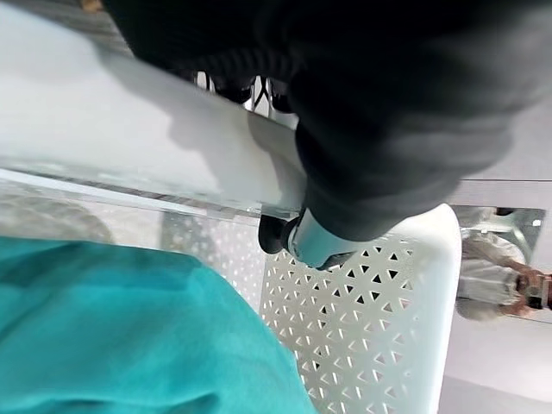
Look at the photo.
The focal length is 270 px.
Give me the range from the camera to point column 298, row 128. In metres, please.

Looks like 0.067 m.

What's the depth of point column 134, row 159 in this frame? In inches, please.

Around 2.5 in.

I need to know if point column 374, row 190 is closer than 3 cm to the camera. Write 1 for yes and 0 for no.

0

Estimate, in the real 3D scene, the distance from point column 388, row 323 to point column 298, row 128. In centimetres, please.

The distance is about 15.3 cm.

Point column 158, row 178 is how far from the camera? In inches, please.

It's 2.8 in away.

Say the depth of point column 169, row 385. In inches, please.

I'd estimate 3.4 in.

